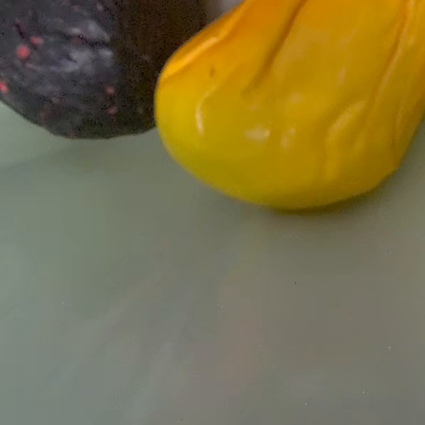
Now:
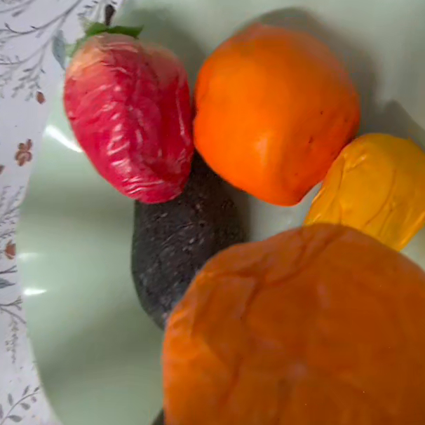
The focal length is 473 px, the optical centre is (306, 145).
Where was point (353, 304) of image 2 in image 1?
moved
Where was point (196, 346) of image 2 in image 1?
moved
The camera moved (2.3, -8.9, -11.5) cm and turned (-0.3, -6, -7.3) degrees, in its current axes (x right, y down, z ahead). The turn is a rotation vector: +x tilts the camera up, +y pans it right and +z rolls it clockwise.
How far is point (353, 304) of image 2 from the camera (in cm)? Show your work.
Same point in image 1: it moved, so can't triangulate
Depth by eye ≈ 7.4 cm
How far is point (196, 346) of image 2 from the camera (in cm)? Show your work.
Same point in image 1: it moved, so can't triangulate
Depth by eye ≈ 7.1 cm
